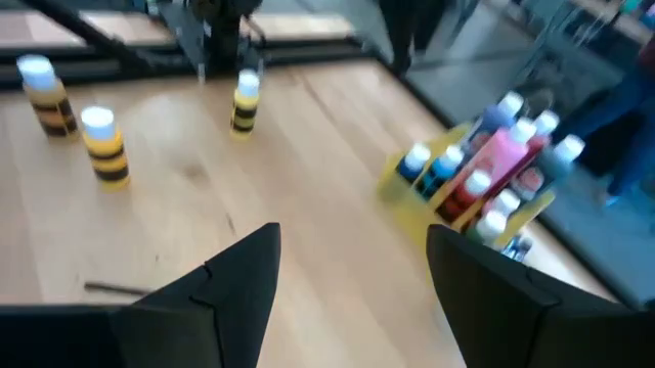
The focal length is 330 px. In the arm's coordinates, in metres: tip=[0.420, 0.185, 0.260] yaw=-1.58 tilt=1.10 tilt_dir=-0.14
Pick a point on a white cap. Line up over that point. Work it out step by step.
White cap: at (35, 65)
Spot straight below the gripper: below the picture
Error right in the picture ~ -0.280 m
Error up in the picture ~ 0.255 m
Picture right, in the arm's axes = (cos(yaw), sin(yaw)) = (cos(-1.58), sin(-1.58)) = (-0.009, -1.000)
Picture up, in the arm's axes = (-sin(yaw), cos(yaw)) = (1.000, -0.009)
Move = error right * picture right + error up * picture up = -0.280 * (-0.009, -1.000) + 0.255 * (1.000, -0.009) = (0.258, 0.278) m
Goal = tip + move = (0.420, 0.185) + (0.258, 0.278) = (0.678, 0.463) m
Length of the move = sqrt(0.258**2 + 0.278**2) = 0.379 m
Already lined up (within 0.02 m)? 0.379 >= 0.02, so no
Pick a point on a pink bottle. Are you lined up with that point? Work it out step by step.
Pink bottle: at (504, 151)
Spot straight below the gripper: below the picture
Error right in the picture ~ 0.281 m
Error up in the picture ~ 0.275 m
Picture right, in the arm's axes = (cos(yaw), sin(yaw)) = (cos(-1.58), sin(-1.58)) = (-0.009, -1.000)
Picture up, in the arm's axes = (-sin(yaw), cos(yaw)) = (1.000, -0.009)
Move = error right * picture right + error up * picture up = 0.281 * (-0.009, -1.000) + 0.275 * (1.000, -0.009) = (0.272, -0.283) m
Goal = tip + move = (0.420, 0.185) + (0.272, -0.283) = (0.692, -0.098) m
Length of the move = sqrt(0.272**2 + (-0.283)**2) = 0.393 m
Lined up (within 0.02 m)? 0.393 >= 0.02, so no
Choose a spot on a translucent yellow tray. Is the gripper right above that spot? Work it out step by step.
Translucent yellow tray: at (412, 211)
Spot straight below the gripper: below the picture
Error right in the picture ~ 0.187 m
Error up in the picture ~ 0.229 m
Picture right, in the arm's axes = (cos(yaw), sin(yaw)) = (cos(-1.58), sin(-1.58)) = (-0.009, -1.000)
Picture up, in the arm's axes = (-sin(yaw), cos(yaw)) = (1.000, -0.009)
Move = error right * picture right + error up * picture up = 0.187 * (-0.009, -1.000) + 0.229 * (1.000, -0.009) = (0.227, -0.189) m
Goal = tip + move = (0.420, 0.185) + (0.227, -0.189) = (0.647, -0.004) m
Length of the move = sqrt(0.227**2 + (-0.189)**2) = 0.295 m
Lined up (within 0.02 m)? 0.295 >= 0.02, so no
